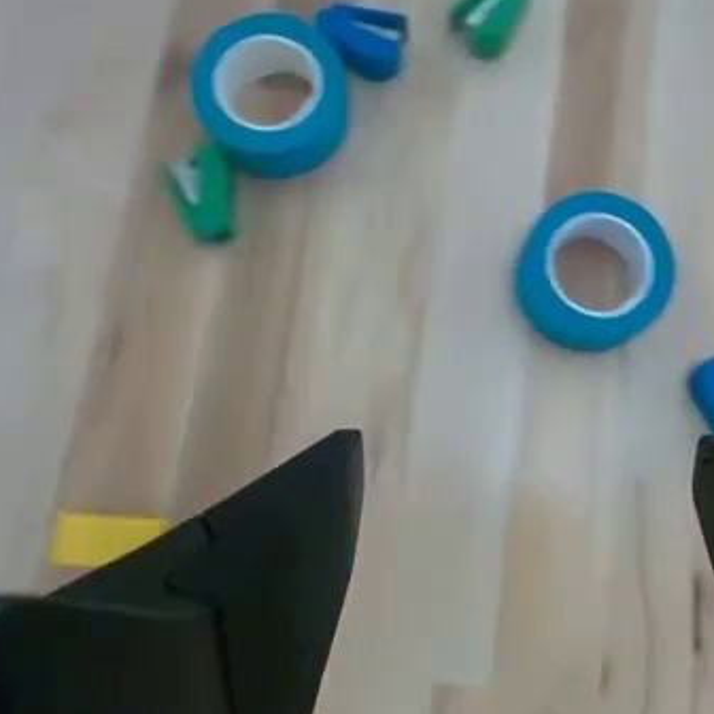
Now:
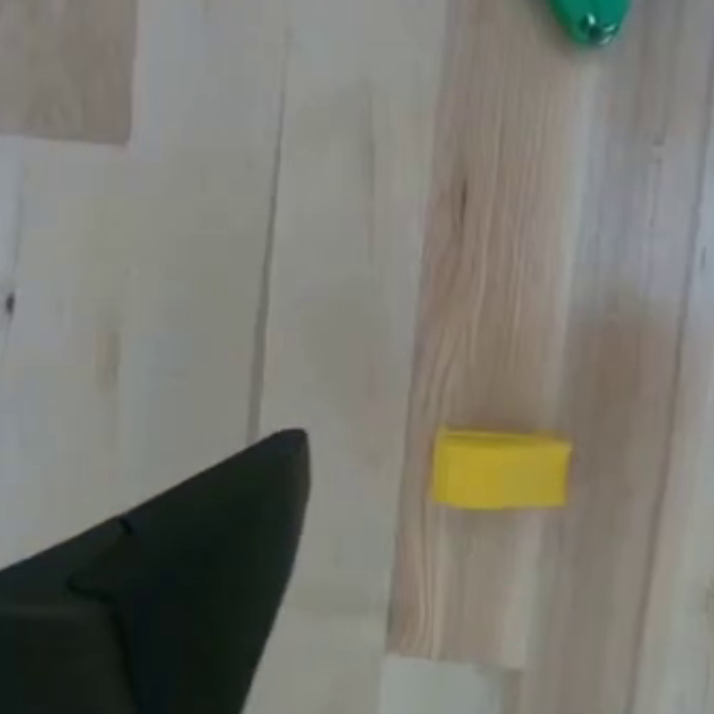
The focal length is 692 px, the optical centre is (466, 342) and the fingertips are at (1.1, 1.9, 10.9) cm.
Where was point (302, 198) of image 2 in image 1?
[0, 335]
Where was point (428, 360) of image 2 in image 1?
[80, 458]
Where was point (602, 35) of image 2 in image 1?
[221, 239]
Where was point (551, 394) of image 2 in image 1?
[165, 488]
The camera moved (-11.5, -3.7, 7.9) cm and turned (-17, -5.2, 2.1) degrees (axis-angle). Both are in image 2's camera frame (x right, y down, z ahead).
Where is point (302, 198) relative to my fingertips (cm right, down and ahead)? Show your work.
Same point in image 1: (0, 335)
Lens distortion: small
With the camera's turn undone = (0, 335) rotated by (17, 5.2, -2.1) degrees = (65, 145)
Shift in x = 65 - 302 = -237 px
Pixels from centre = 65 - 466 = -401 px
Depth = (focal length * move right - pixels from centre * move ahead) / shift = (692 * (-11.5) - (-401) * 7.9) / (-237) = (-7958 - (-3167.9)) / (-237) = -4790.1 / (-237) = 20.2 cm
Right of the camera = (x - centre x) * depth / focal length = (302 - 466) * 20.2 / 692 = -4.8 cm
Down from the camera = (y - centre y) * depth / focal length = (198 - 342) * 20.2 / 692 = -4.2 cm
Offset = (right, down, depth) - fingertips = (-4.8, -4.2, 20.2) - (1.1, 1.9, 10.9) = (-5.9, -6.1, 9.3) cm
Between the fingers? no
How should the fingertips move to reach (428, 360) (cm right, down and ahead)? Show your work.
Same point in image 1: (80, 458)
Lens distortion: small
With the camera's turn undone = (80, 458) rotated by (17, 5.2, -2.1) degrees = (162, 263)
Shift in x = 162 - 428 = -266 px
Pixels from centre = 162 - 466 = -304 px
Depth = (focal length * move right - pixels from centre * move ahead) / shift = (692 * (-11.5) - (-304) * 7.9) / (-266) = (-7958 - (-2401.6)) / (-266) = -5556.4 / (-266) = 20.9 cm
Right of the camera = (x - centre x) * depth / focal length = (428 - 466) * 20.9 / 692 = -1.1 cm
Down from the camera = (y - centre y) * depth / focal length = (360 - 342) * 20.9 / 692 = 0.5 cm
Offset = (right, down, depth) - fingertips = (-1.1, 0.5, 20.9) - (1.1, 1.9, 10.9) = (-2.2, -1.4, 10.0) cm
Between the fingers? no
